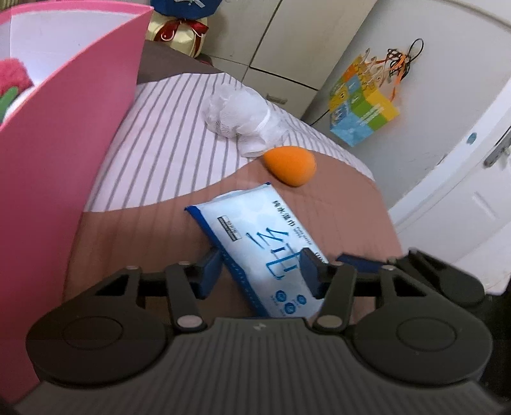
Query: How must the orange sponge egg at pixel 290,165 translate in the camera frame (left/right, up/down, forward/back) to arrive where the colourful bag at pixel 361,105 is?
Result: right by 9.8 inches; up by 8.6 inches; forward by 13.7 inches
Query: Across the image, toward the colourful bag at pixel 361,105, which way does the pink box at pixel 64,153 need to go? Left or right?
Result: right
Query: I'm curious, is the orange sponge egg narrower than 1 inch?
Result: no
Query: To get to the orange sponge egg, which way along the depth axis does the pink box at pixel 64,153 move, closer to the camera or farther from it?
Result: farther
